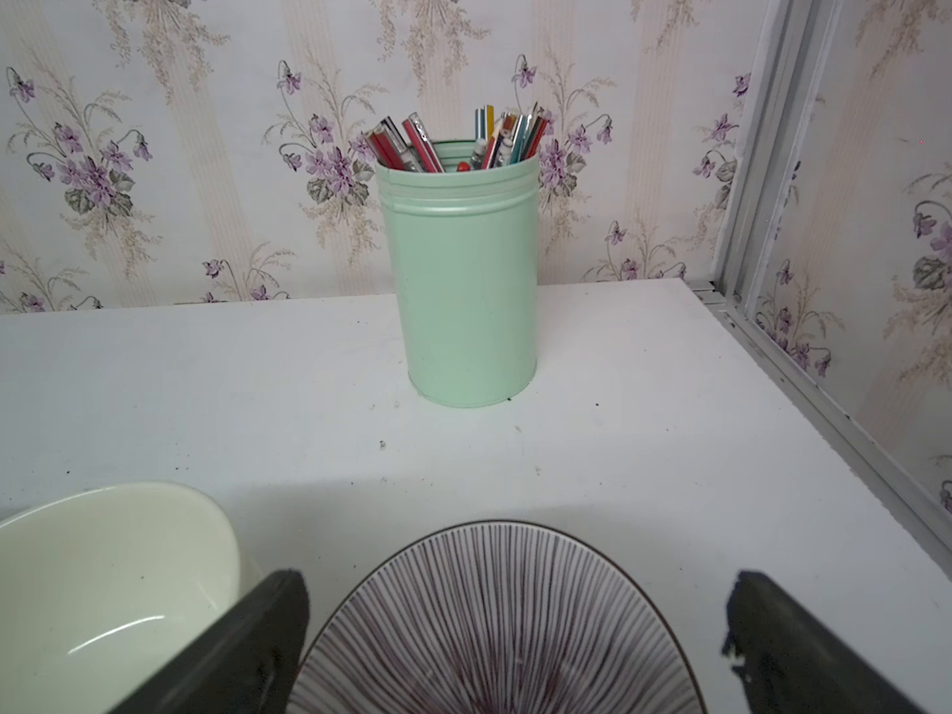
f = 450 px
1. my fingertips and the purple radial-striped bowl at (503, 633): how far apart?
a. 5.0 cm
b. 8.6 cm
b. 8.6 cm
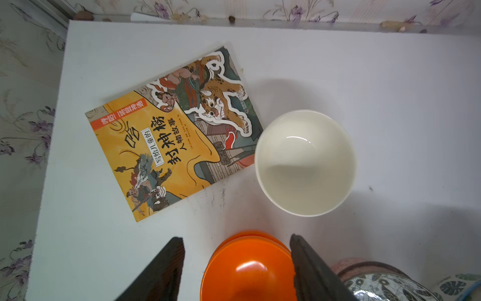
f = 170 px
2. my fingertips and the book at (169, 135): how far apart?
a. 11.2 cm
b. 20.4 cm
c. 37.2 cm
b. 20.4 cm
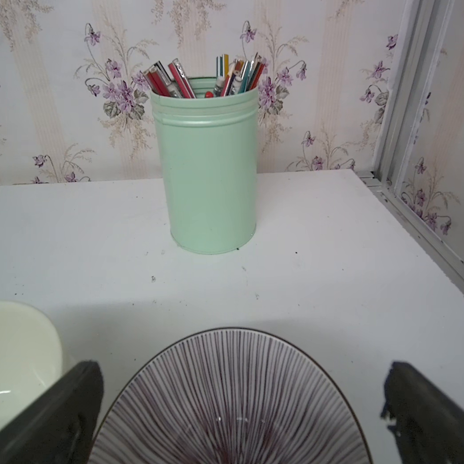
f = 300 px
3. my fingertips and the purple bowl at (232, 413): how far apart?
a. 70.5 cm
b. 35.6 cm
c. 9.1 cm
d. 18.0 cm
c. 9.1 cm
